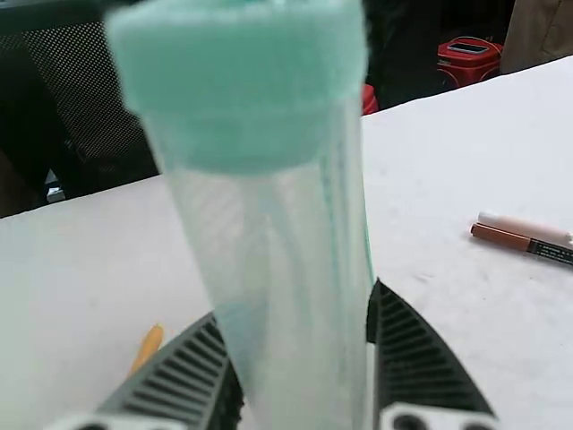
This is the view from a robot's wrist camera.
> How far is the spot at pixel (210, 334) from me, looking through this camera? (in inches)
5.1 inches
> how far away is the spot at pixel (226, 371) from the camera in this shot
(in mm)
118 millimetres
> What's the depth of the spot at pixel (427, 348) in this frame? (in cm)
11.6 centimetres
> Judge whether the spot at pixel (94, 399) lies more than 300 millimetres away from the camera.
no
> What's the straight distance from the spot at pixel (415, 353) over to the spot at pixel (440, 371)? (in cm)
0.9 centimetres
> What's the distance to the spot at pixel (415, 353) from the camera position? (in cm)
11.4 centimetres
